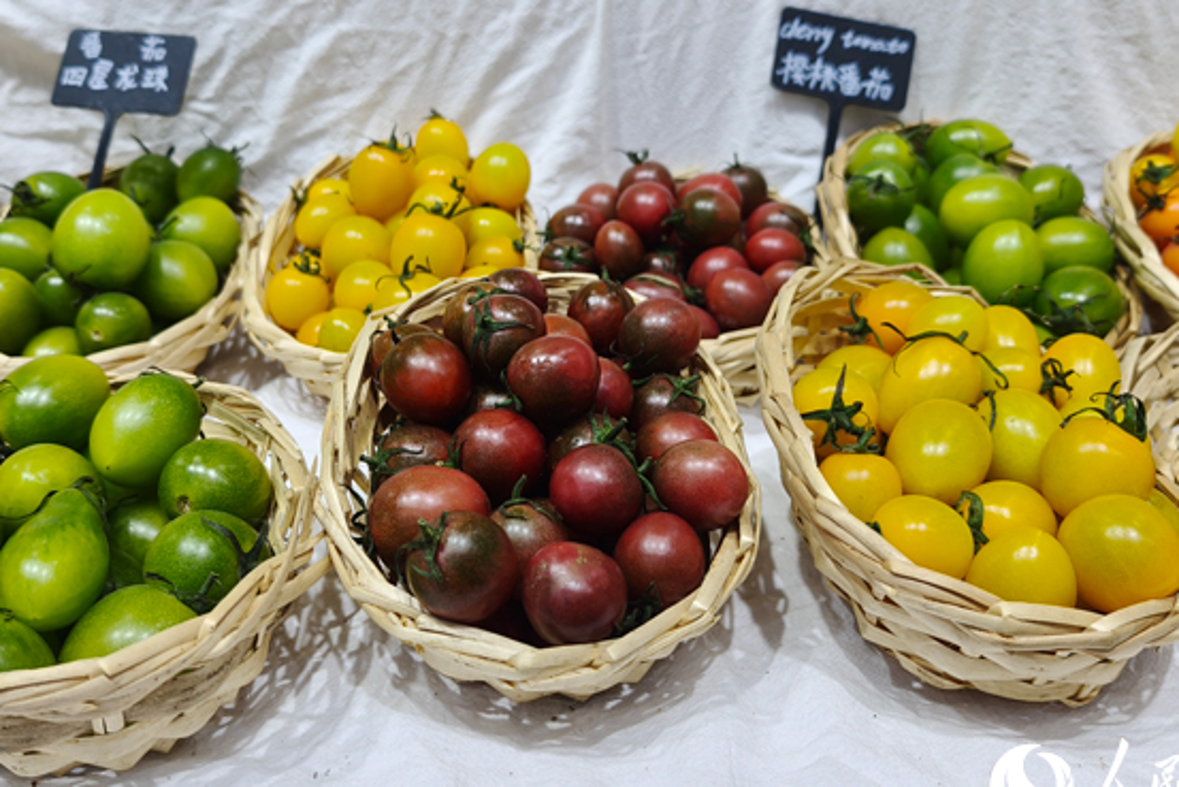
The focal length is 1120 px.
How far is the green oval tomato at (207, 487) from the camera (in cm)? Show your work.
Opposite edges: (157, 483), (271, 483)
Physical size ≈ 4.8 cm
Size in the image = 271 - 157 = 114 px
Distance from the camera = focal length × physical size / size in the image = 1120 × 4.8 / 114 = 47.2 cm
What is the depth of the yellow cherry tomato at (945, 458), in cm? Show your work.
Opposite edges: (886, 451), (992, 451)
Physical size ≈ 4.5 cm
Size in the image = 992 - 886 = 106 px
Distance from the camera = focal length × physical size / size in the image = 1120 × 4.5 / 106 = 47.5 cm
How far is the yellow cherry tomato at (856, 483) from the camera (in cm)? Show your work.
Opposite edges: (823, 459), (874, 518)
Physical size ≈ 3.2 cm
Size in the image = √((874 - 823)² + (518 - 459)²) = 78 px
Distance from the camera = focal length × physical size / size in the image = 1120 × 3.2 / 78 = 45.9 cm
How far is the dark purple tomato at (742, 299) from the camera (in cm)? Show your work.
Opposite edges: (704, 292), (772, 292)
Physical size ≈ 3.8 cm
Size in the image = 772 - 704 = 68 px
Distance from the camera = focal length × physical size / size in the image = 1120 × 3.8 / 68 = 62.6 cm
